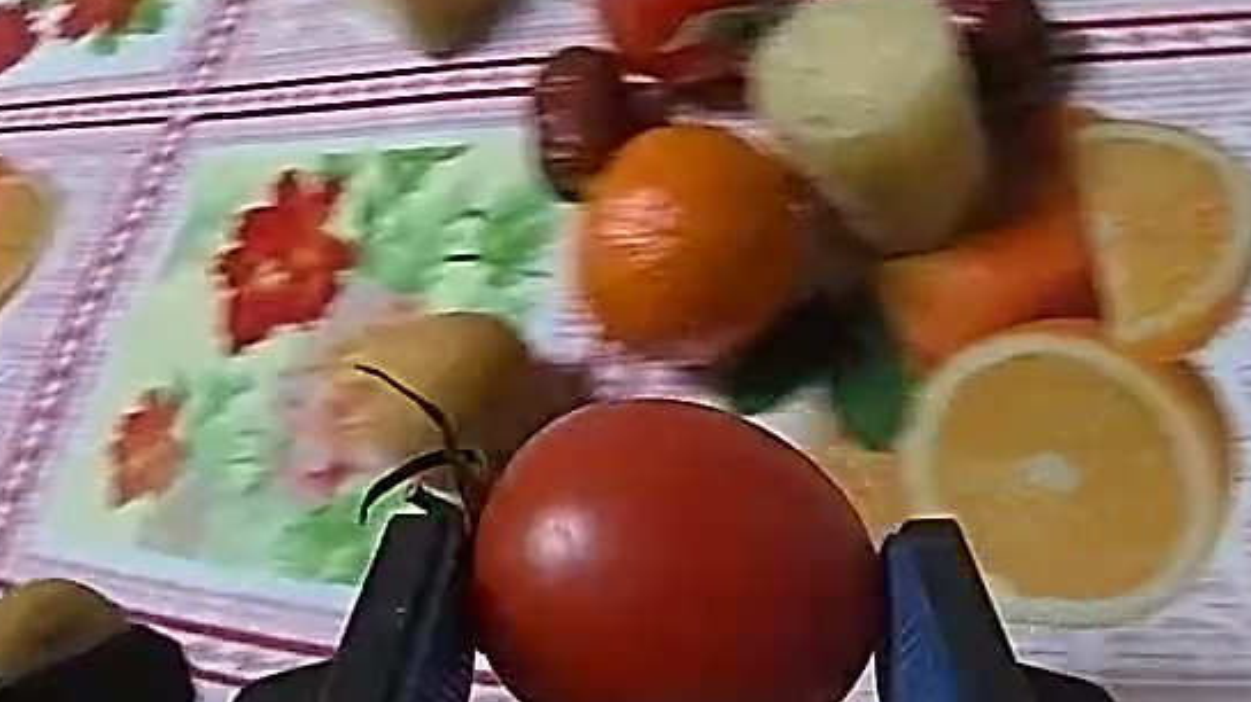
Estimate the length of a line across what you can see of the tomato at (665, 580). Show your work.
True span ≈ 3.3 cm
Edge pixels: (474, 580), (880, 580)
Apparent span = 880 - 474 = 406 px
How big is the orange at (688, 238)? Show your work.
True span ≈ 3.4 cm
Edge pixels: (688, 122), (688, 361)
Apparent span = 361 - 122 = 239 px
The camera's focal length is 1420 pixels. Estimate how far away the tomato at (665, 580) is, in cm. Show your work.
Distance from the camera = focal length * true span / apparent span = 1420 * 3.3 / 406 = 11.5 cm
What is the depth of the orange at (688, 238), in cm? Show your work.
Distance from the camera = focal length * true span / apparent span = 1420 * 3.4 / 239 = 20.2 cm
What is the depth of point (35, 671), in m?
0.150
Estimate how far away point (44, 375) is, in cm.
27.1
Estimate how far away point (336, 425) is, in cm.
23.8
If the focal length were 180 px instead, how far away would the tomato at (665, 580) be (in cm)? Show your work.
Distance from the camera = focal length * true span / apparent span = 180 * 3.3 / 406 = 1.5 cm
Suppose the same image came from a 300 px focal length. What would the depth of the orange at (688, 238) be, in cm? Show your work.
Distance from the camera = focal length * true span / apparent span = 300 * 3.4 / 239 = 4.3 cm
